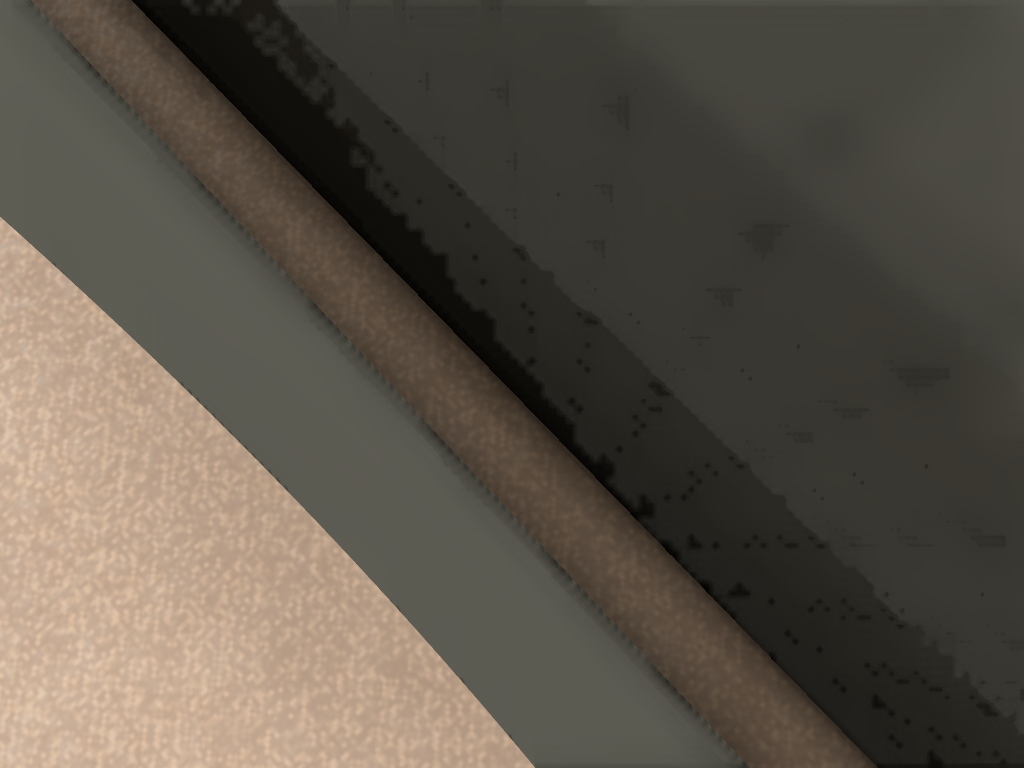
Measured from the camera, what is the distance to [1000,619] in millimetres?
227

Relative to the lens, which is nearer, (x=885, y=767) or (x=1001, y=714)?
(x=1001, y=714)

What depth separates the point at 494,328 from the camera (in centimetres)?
57.7

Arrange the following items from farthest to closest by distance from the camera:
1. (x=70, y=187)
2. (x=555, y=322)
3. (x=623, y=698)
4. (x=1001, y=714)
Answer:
(x=555, y=322), (x=1001, y=714), (x=623, y=698), (x=70, y=187)

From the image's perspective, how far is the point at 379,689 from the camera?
2.456 ft

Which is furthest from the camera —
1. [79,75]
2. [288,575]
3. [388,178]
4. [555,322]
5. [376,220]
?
[288,575]

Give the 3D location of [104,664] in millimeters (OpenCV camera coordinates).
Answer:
(-377, 259, 766)

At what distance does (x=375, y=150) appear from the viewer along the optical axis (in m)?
0.438

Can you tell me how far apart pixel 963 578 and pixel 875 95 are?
162mm

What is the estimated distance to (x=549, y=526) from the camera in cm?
77.0

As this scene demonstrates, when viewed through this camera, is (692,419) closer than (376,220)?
Yes

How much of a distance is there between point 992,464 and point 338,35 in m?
0.273

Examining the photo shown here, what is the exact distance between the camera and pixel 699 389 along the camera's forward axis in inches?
11.50

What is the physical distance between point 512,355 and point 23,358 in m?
0.539

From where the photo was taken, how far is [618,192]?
8.54 inches

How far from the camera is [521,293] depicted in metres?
0.414

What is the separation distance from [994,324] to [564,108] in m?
0.112

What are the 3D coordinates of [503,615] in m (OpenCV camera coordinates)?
(0.000, 0.010, 0.037)

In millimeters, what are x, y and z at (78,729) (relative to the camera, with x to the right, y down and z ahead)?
(-395, 315, 755)

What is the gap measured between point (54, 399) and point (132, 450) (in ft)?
0.323

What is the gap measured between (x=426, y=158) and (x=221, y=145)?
59.3cm

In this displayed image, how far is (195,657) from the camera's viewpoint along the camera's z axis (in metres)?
0.763

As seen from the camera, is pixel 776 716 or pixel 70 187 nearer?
pixel 70 187
